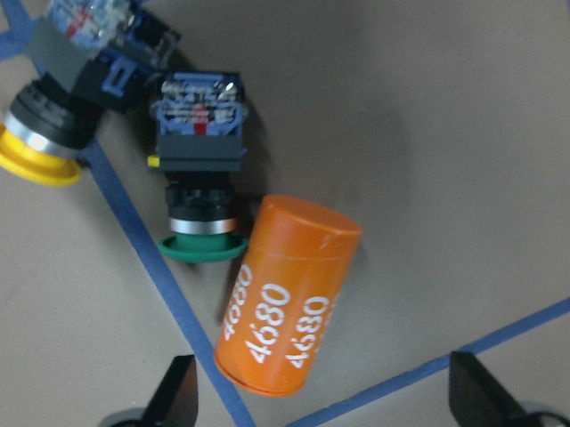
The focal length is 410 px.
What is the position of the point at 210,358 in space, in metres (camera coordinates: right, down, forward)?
(-0.041, 0.077, 0.222)

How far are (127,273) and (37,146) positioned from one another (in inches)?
3.04

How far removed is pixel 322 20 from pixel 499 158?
11.6 cm

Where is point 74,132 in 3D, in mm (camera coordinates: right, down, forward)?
(-79, -30, 153)

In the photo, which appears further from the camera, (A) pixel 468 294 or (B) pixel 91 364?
(A) pixel 468 294

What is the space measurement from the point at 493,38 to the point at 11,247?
250mm

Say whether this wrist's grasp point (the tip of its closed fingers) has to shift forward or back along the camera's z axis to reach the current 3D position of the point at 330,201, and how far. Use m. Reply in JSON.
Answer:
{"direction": "forward", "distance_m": 0.048}

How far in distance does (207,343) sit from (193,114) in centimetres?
12.5

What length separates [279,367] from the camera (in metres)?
0.176

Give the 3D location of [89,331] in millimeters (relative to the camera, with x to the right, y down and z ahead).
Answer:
(-99, 59, 207)

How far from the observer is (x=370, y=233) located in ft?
0.710

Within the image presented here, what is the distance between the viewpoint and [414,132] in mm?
206

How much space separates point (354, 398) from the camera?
0.797ft

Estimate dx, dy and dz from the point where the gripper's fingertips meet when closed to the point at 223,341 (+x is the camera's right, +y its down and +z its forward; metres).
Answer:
(-0.041, -0.001, 0.024)

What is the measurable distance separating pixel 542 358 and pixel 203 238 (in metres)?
0.227

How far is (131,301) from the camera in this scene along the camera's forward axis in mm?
206

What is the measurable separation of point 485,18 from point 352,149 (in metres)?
0.088

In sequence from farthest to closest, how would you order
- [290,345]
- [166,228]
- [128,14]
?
[166,228], [290,345], [128,14]

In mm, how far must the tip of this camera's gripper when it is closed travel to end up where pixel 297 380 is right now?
29

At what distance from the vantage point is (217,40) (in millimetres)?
182

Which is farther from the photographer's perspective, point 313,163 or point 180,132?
point 313,163

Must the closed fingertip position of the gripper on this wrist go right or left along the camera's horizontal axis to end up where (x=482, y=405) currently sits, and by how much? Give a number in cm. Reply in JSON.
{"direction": "right", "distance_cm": 4.4}

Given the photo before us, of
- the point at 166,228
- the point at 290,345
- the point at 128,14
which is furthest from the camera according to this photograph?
the point at 166,228

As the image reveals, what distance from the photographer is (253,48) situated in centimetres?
18.5

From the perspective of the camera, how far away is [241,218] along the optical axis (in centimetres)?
20.4

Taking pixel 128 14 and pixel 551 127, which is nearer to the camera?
pixel 128 14

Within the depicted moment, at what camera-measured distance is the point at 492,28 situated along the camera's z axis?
7.79 inches
